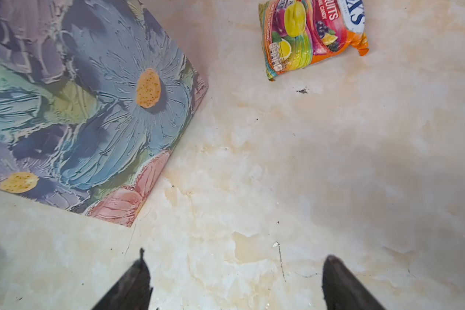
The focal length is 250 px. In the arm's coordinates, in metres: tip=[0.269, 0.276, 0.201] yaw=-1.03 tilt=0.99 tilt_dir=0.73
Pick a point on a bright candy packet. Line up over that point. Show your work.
Bright candy packet: at (312, 23)
Going straight down, the gripper lands at: (280, 272)
Offset right in the picture: about 0.070 m
Offset up in the picture: about 0.266 m
Picture right, in the arm's axes = (cos(yaw), sin(yaw)) = (cos(-1.03), sin(-1.03)) = (0.515, -0.857)
Picture up, in the arm's axes = (-sin(yaw), cos(yaw)) = (0.857, 0.515)
Move = offset right * picture right + offset up * picture up = 0.070 * (0.515, -0.857) + 0.266 * (0.857, 0.515) = (0.264, 0.077) m
New position = tip + move = (0.269, 0.276) + (0.264, 0.077) = (0.533, 0.353) m
Distance to move = sqrt(0.264^2 + 0.077^2) = 0.275 m
Lined up before the move (within 0.02 m)? 0.275 >= 0.02, so no
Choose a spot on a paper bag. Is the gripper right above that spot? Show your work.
Paper bag: at (44, 73)
Going straight down, the gripper lands at: (280, 272)
Offset right in the picture: about -0.116 m
Offset up in the picture: about 0.101 m
Picture right, in the arm's axes = (cos(yaw), sin(yaw)) = (cos(-1.03), sin(-1.03)) = (0.515, -0.857)
Picture up, in the arm's axes = (-sin(yaw), cos(yaw)) = (0.857, 0.515)
Move = offset right * picture right + offset up * picture up = -0.116 * (0.515, -0.857) + 0.101 * (0.857, 0.515) = (0.027, 0.151) m
New position = tip + move = (0.269, 0.276) + (0.027, 0.151) = (0.296, 0.427) m
Distance to move = sqrt(0.027^2 + 0.151^2) = 0.153 m
Lined up (within 0.02 m)? 0.153 >= 0.02, so no
